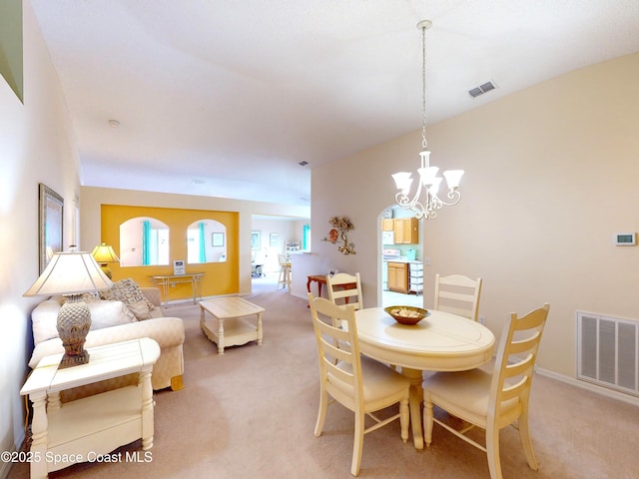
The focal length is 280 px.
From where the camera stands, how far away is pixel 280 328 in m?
4.19

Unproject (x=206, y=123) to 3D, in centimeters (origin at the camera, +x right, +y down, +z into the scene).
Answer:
(-147, -151, 361)

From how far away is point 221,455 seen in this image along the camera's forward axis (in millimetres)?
1719

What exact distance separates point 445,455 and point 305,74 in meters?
3.14

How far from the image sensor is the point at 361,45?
2207 millimetres

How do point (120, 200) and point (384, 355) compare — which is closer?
point (384, 355)

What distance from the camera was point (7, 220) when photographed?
5.25ft

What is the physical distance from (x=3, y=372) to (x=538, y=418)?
3455 mm

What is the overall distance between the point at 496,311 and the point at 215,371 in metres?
3.07

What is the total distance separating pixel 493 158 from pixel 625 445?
2568 millimetres

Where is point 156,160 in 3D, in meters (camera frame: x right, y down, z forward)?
(-3.04, -1.48, 5.17)

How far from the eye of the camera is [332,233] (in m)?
5.25

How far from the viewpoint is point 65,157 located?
322 centimetres

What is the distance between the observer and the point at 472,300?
2.40 metres

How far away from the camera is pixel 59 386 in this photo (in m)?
1.45

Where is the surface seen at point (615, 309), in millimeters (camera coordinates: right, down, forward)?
(2498, 594, 2344)

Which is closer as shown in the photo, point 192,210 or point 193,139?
point 193,139

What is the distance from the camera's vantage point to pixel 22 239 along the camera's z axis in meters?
1.83

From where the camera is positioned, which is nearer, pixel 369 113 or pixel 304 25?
pixel 304 25

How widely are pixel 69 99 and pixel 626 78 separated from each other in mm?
5314

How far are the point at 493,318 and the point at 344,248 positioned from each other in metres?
2.53

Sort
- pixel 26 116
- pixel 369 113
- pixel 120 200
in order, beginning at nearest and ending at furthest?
pixel 26 116 → pixel 369 113 → pixel 120 200

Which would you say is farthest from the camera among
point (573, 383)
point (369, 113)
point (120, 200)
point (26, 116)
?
point (120, 200)
